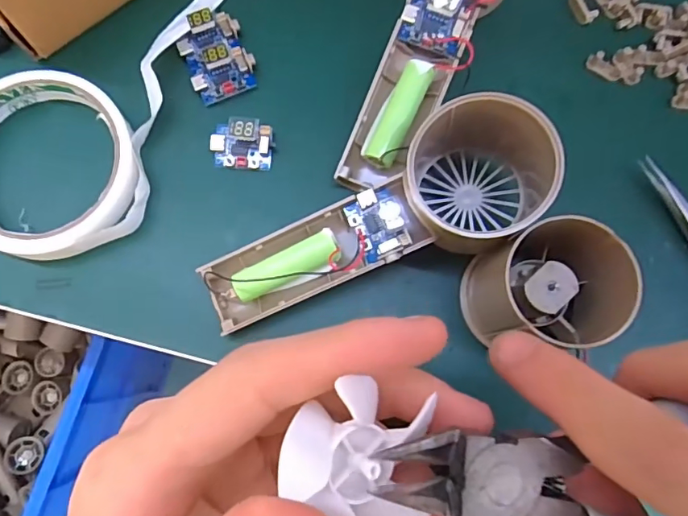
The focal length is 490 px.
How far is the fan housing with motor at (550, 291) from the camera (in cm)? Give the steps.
Endpoints: (460, 283), (643, 283)
Physical size ≈ 7.9 cm
Size in the image = 643 - 460 = 183 px
Depth = focal length × physical size / size in the image = 490 × 7.9 / 183 = 21.2 cm
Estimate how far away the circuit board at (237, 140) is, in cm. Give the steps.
Endpoints: (209, 143), (274, 143)
Physical size ≈ 3.3 cm
Size in the image = 274 - 209 = 65 px
Depth = focal length × physical size / size in the image = 490 × 3.3 / 65 = 24.9 cm
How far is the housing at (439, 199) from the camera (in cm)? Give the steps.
Endpoints: (212, 304), (555, 130)
Physical size ≈ 16.6 cm
Size in the image = √((555 - 212)² + (304 - 130)²) = 385 px
Depth = focal length × physical size / size in the image = 490 × 16.6 / 385 = 21.1 cm
